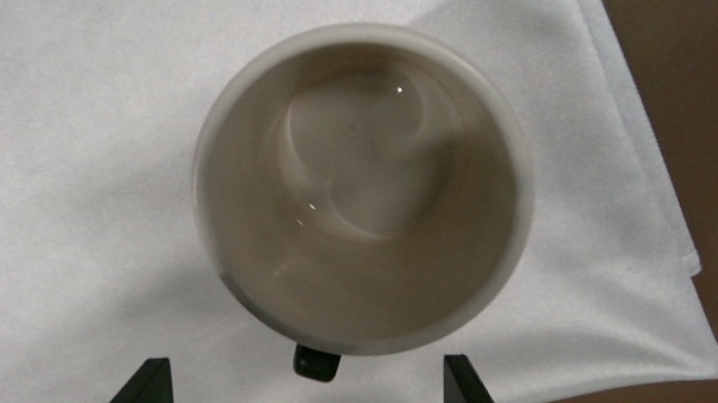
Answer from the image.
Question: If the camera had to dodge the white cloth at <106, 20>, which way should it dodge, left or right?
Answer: right

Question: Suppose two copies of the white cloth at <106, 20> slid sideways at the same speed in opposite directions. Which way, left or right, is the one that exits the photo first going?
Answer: left

